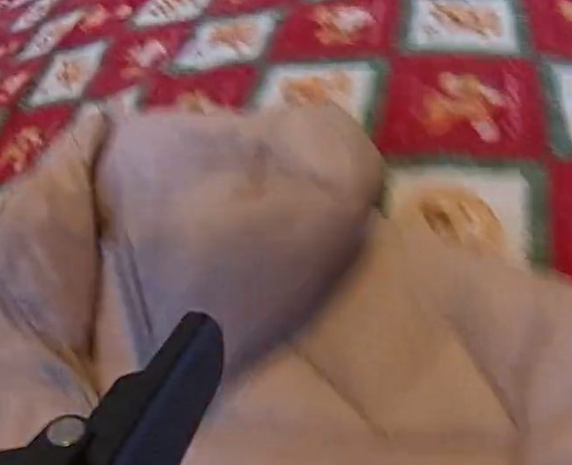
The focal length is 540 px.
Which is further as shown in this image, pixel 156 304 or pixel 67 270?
pixel 67 270

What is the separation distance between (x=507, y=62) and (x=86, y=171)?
0.864 feet

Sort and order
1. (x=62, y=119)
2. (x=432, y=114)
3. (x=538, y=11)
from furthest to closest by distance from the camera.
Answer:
(x=62, y=119) → (x=538, y=11) → (x=432, y=114)

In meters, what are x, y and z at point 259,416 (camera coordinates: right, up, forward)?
(-0.013, -0.072, 0.205)

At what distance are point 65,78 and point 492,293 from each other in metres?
0.457

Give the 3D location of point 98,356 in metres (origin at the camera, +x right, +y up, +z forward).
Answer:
(-0.093, -0.061, 0.249)

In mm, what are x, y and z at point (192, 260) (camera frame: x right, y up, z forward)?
(-32, -10, 185)

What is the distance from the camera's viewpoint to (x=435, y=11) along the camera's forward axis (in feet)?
1.206

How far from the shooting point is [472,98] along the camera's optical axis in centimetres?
29.8

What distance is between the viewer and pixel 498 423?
0.171m

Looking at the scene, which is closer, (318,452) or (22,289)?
(318,452)

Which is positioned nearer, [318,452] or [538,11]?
[318,452]

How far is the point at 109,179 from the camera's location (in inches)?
11.37

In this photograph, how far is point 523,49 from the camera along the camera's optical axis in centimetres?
31.5

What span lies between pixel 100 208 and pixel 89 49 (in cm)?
30.3

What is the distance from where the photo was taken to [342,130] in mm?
223

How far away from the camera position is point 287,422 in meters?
0.199

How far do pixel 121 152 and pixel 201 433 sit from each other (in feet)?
0.527

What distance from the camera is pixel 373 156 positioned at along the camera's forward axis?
221 mm

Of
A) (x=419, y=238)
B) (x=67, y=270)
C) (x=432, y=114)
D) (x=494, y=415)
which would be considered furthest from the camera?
(x=432, y=114)

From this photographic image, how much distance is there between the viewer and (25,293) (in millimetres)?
230

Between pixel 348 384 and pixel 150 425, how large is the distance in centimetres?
12.5

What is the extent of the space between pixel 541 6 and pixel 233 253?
30.6 centimetres
